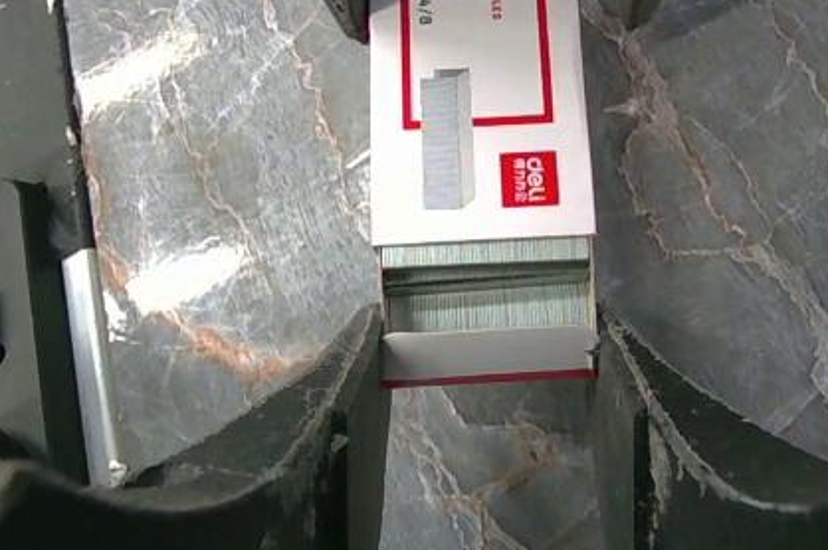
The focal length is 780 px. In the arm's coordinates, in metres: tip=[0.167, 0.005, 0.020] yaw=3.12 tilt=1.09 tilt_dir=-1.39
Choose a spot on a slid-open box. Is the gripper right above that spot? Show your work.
Slid-open box: at (480, 202)
Going straight down, the gripper lands at: (490, 327)
Error right in the picture ~ 0.006 m
Error up in the picture ~ 0.020 m
Picture right, in the arm's axes = (cos(yaw), sin(yaw)) = (cos(3.12), sin(3.12)) = (-1.000, 0.022)
Picture up, in the arm's axes = (-sin(yaw), cos(yaw)) = (-0.022, -1.000)
Move = error right * picture right + error up * picture up = 0.006 * (-1.000, 0.022) + 0.020 * (-0.022, -1.000) = (-0.006, -0.020) m
New position = tip + move = (0.167, 0.005) + (-0.006, -0.020) = (0.161, -0.015) m
Distance to move = sqrt((-0.006)**2 + (-0.020)**2) = 0.021 m
Lined up (within 0.02 m)? 0.021 >= 0.02, so no
